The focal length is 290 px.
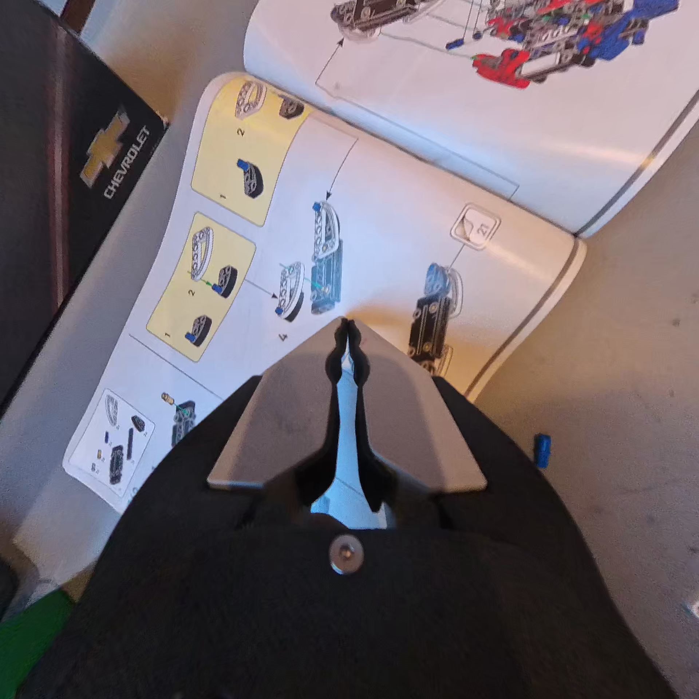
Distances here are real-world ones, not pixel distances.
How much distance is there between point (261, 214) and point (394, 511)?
0.466 feet

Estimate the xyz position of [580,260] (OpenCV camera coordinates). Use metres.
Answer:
(0.093, -0.036, 0.118)

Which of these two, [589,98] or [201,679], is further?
[589,98]

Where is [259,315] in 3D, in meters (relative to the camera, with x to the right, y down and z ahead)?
(-0.047, -0.018, 0.154)

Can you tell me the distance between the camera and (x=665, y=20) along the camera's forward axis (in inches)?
4.44

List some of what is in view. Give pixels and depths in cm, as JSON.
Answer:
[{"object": "dark box", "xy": [68, 162], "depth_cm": 14.9}, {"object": "blue pin", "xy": [542, 450], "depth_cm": 14.0}, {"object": "open instruction booklet", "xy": [378, 226], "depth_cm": 13.3}]

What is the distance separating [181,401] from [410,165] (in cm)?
17.1

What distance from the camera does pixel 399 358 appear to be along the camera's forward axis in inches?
4.09

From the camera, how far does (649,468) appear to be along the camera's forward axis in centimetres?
13.6

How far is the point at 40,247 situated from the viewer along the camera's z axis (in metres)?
0.162

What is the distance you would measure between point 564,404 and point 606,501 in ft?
0.162

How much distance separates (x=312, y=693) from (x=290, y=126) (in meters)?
0.180

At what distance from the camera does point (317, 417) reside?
0.081m

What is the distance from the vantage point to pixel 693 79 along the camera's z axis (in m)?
0.105

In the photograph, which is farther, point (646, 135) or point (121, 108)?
point (121, 108)

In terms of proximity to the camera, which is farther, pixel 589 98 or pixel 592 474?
pixel 592 474

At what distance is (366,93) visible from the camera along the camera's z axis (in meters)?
0.137

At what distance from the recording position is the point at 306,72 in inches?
5.63
